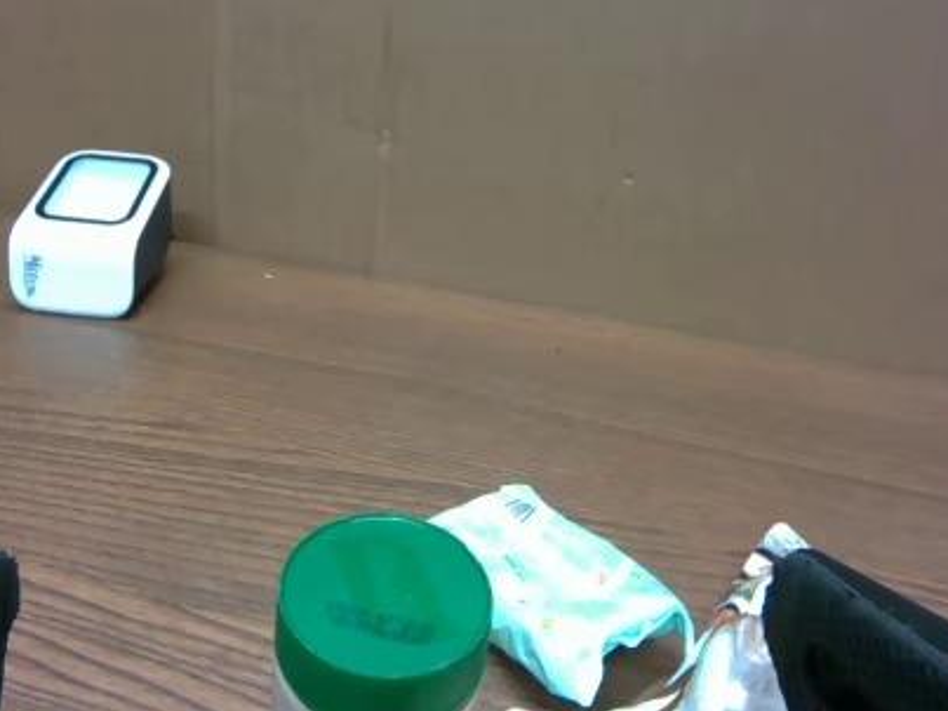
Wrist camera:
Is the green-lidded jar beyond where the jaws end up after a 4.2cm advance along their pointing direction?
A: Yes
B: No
A
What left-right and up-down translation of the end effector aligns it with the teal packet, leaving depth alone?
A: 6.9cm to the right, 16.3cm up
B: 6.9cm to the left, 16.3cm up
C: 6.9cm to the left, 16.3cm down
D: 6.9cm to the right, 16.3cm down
D
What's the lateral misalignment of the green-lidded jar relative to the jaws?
0.7cm to the left
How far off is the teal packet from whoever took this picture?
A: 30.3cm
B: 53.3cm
A
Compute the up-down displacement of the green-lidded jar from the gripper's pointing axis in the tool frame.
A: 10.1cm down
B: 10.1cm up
A
